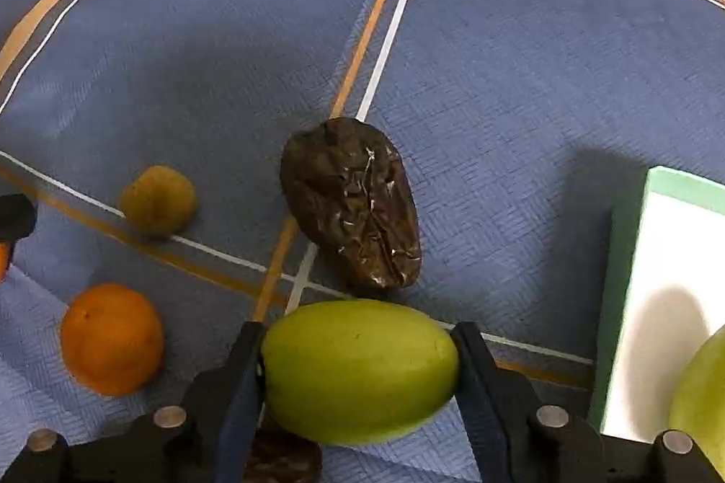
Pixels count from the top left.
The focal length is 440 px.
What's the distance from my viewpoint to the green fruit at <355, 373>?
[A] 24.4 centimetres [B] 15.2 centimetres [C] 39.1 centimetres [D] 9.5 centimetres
[D]

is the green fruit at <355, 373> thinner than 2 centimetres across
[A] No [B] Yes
[A]

